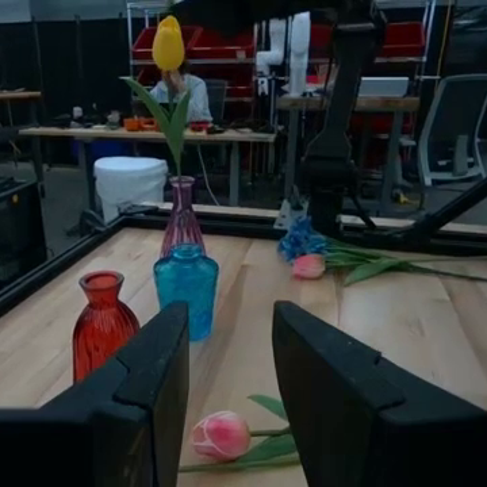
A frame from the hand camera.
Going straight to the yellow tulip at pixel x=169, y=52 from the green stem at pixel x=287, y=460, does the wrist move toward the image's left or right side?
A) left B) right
A
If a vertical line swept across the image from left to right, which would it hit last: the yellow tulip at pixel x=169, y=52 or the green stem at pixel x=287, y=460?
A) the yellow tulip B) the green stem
B
